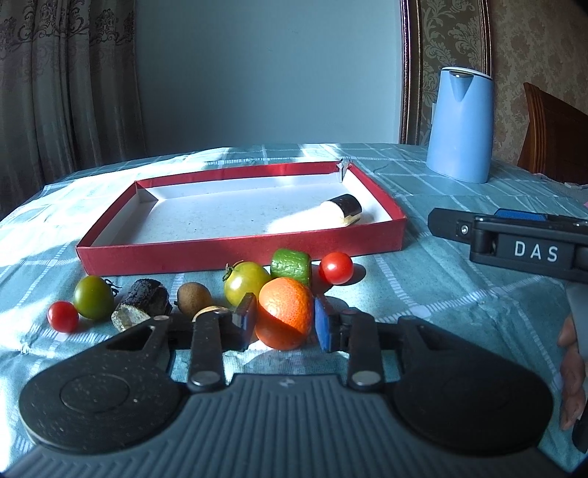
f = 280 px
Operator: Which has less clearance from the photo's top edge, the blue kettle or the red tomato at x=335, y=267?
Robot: The blue kettle.
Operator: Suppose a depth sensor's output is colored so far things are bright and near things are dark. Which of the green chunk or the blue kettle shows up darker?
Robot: The green chunk.
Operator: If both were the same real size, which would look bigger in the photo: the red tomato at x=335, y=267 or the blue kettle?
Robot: The red tomato.
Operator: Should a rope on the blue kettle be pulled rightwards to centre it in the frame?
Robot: No.
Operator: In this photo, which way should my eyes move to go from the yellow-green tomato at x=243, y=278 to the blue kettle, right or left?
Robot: Right.
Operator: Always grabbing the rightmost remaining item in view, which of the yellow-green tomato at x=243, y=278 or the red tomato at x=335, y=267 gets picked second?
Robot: The yellow-green tomato.
